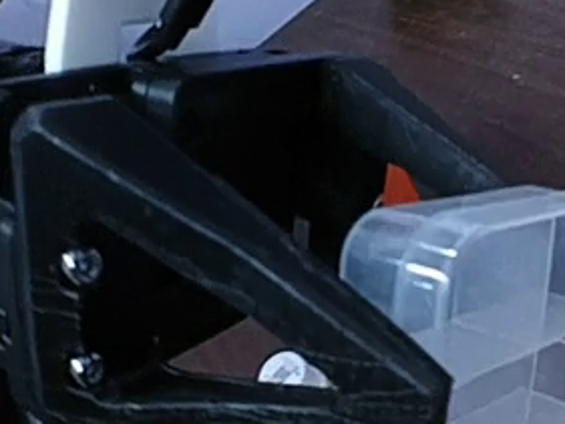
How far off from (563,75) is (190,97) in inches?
14.06

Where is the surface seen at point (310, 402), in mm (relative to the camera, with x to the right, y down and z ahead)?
(4, 30, 103)

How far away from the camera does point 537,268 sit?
0.355ft

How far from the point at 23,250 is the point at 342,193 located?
9.2 cm

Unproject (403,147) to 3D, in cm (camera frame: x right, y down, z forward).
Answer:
(2.9, -1.5, 16.2)

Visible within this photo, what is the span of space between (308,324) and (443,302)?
0.020 m

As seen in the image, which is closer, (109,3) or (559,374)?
(559,374)

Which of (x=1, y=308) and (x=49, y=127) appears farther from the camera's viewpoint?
(x=1, y=308)

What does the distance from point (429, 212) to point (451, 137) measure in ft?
0.198

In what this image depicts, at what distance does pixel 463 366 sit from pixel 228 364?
0.316 meters

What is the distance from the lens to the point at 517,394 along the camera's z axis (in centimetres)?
11.3

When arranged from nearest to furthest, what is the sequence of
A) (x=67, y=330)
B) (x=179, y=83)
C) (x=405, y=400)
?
1. (x=405, y=400)
2. (x=67, y=330)
3. (x=179, y=83)

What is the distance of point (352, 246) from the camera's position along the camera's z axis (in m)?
0.107

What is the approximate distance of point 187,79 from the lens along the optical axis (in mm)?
139

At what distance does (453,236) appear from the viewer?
0.096m

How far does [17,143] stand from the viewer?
0.106m

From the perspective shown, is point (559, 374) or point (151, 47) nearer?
point (559, 374)

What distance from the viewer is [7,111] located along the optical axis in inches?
4.69

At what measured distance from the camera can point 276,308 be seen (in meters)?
0.098

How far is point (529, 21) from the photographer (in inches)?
18.75

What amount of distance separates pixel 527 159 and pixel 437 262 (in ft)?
1.074

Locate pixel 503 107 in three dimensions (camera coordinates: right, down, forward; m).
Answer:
(0.146, -0.069, 0.433)

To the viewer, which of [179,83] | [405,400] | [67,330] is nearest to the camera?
[405,400]
